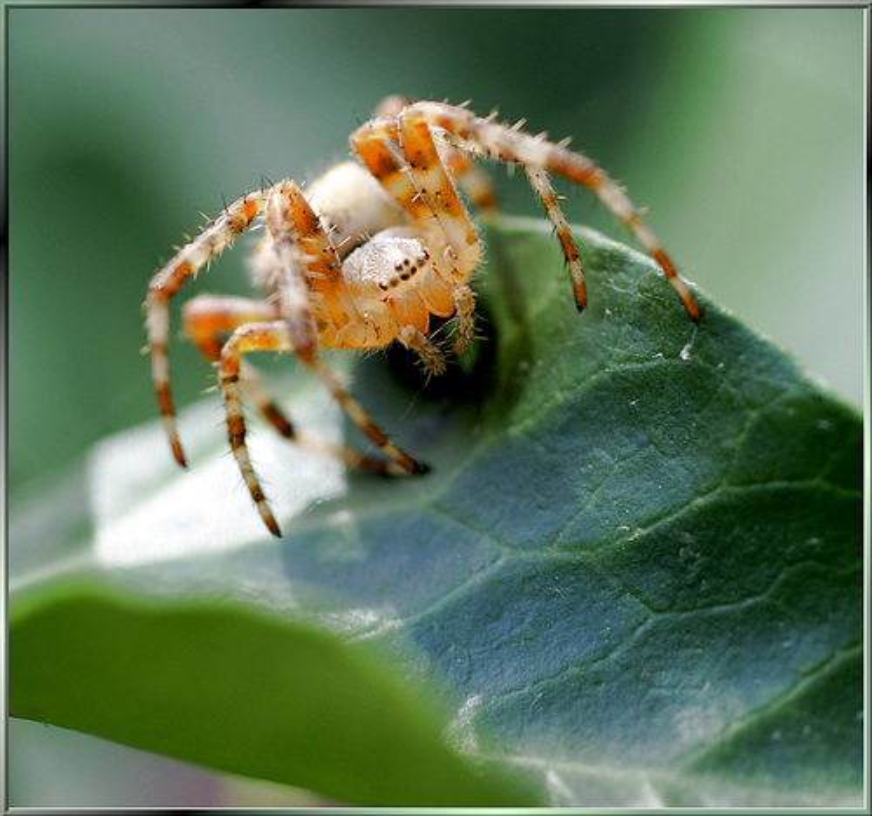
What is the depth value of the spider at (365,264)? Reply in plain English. About 4.5 cm.
